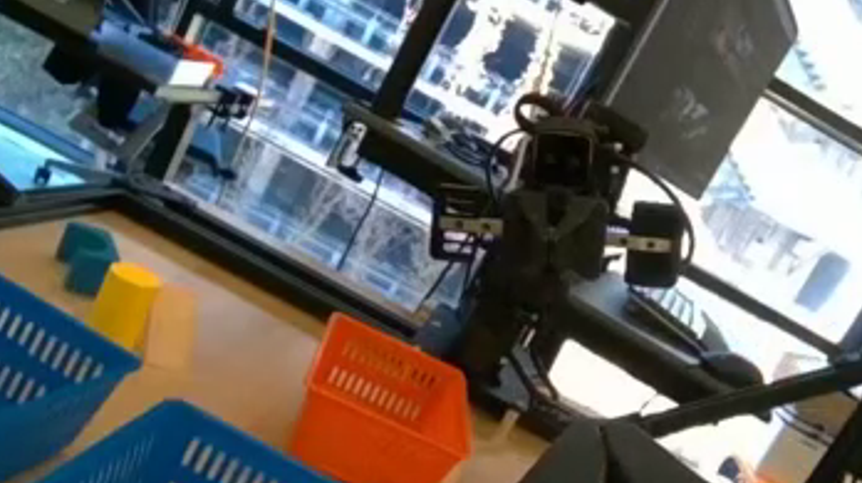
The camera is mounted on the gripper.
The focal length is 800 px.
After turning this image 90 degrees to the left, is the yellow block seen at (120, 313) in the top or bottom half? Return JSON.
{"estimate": "bottom"}
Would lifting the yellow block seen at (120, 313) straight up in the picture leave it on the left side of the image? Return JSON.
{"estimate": "yes"}
